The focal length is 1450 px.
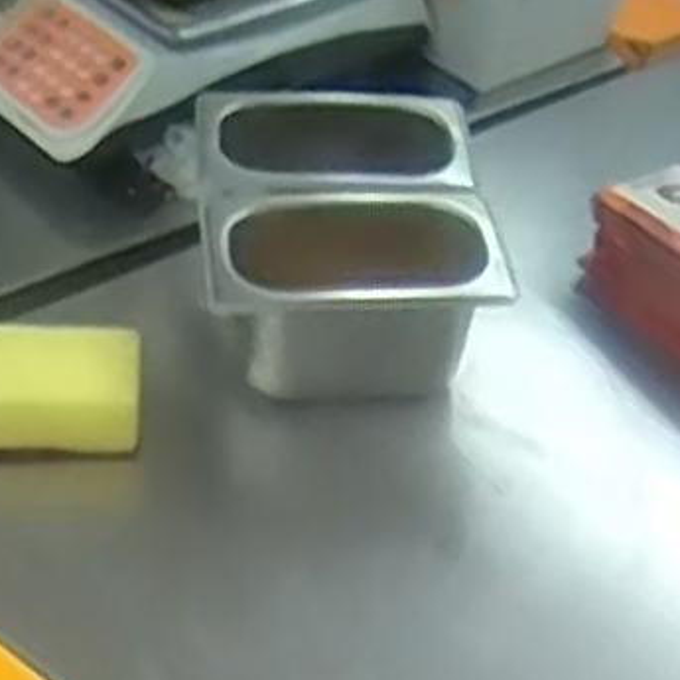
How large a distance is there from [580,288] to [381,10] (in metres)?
0.31

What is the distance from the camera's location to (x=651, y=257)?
3.179ft

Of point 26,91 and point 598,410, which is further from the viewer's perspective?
point 26,91

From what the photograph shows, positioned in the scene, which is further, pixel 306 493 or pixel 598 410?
pixel 598 410

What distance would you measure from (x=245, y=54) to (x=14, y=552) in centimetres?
41.9

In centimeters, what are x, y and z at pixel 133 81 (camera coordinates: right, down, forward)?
(-15.0, -18.7, 106.0)

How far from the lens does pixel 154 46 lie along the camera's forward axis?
1.05m

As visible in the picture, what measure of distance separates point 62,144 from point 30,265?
9.1 cm

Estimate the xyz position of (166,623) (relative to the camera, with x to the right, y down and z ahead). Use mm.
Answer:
(-90, 147, 749)

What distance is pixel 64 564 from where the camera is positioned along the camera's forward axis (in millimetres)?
794

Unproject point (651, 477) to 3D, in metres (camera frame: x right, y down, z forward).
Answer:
(0.206, 0.091, 0.954)

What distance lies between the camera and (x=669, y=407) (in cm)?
94.7

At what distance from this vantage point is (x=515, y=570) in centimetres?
82.2

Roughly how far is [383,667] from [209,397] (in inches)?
10.74

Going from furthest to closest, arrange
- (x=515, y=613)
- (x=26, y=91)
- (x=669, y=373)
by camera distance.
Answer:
(x=26, y=91), (x=669, y=373), (x=515, y=613)

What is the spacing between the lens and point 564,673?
0.77 metres

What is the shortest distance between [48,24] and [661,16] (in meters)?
0.56

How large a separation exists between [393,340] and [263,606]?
0.18m

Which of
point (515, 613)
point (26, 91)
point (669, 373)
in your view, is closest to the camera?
point (515, 613)

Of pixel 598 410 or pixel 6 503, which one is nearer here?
pixel 6 503

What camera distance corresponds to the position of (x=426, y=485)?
0.87 metres

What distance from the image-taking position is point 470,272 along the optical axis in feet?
2.92

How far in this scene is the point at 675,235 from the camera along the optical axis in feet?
3.16
